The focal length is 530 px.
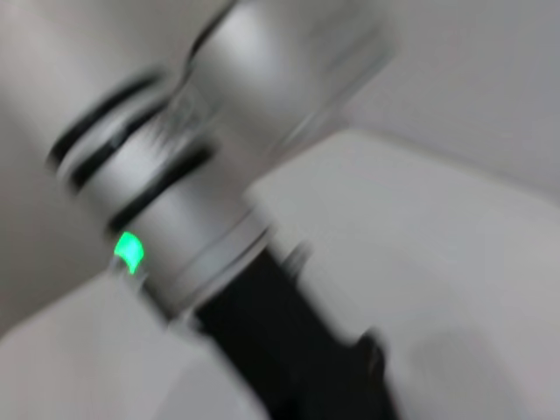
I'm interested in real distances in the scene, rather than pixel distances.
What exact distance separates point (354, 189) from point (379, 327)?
0.263m

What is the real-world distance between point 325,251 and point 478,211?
0.571 ft

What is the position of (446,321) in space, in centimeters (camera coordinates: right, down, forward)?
(14.1, 9.7, 46.8)

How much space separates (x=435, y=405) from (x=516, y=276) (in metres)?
0.149

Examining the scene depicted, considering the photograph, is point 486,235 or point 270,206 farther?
point 270,206

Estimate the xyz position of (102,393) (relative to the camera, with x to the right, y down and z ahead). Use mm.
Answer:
(-194, 193, 566)

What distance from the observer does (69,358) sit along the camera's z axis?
0.643m

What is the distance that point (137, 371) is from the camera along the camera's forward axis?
573 mm

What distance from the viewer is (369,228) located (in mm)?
628

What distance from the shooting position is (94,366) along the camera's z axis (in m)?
0.611

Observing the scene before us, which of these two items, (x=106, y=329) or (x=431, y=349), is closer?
(x=431, y=349)

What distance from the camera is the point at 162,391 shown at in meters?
0.533

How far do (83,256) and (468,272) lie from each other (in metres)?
0.966

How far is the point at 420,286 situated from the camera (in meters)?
0.516

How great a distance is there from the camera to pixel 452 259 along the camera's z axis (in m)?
0.531

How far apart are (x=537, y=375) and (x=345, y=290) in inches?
8.13

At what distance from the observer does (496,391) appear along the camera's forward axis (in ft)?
1.289

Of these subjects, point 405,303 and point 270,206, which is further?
point 270,206

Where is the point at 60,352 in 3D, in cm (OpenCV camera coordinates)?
(-27.8, 17.4, 66.0)

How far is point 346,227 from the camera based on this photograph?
0.651 m

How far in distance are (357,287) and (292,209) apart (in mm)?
212
